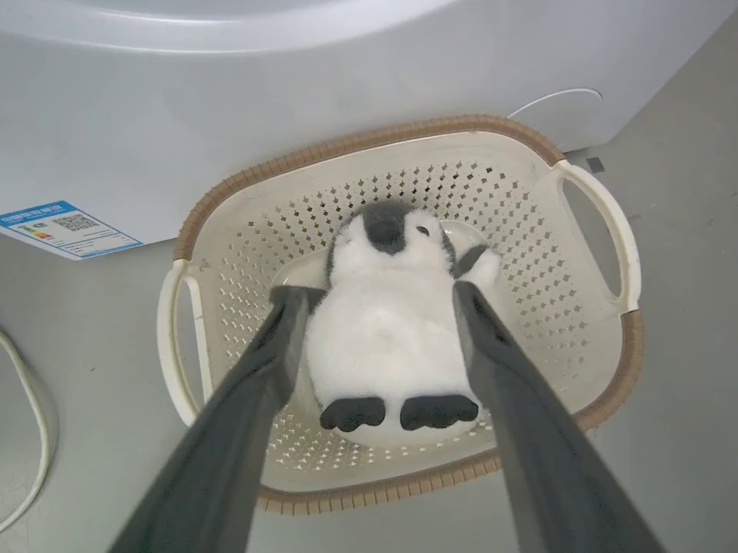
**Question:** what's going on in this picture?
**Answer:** a gripper is reaching over a plush penguin lying in a cream basket with a brown rim, on a grey floor next to a shiny silvery-grey appliance.

**Question:** Is the point at (389, 339) in excess of 0.7 m from the lens? Return a boolean.
**Answer:** false

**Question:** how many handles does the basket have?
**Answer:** two handles

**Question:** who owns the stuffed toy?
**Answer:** i can't tell from the photo who it belongs to.

**Question:** What distance is the spot at pixel (493, 199) from the camera at?
**Answer:** Roughly 0.380 m from the viewpoint.

**Question:** What's the range from the camera to the spot at pixel (165, 243)?
**Answer:** Around 0.469 m.

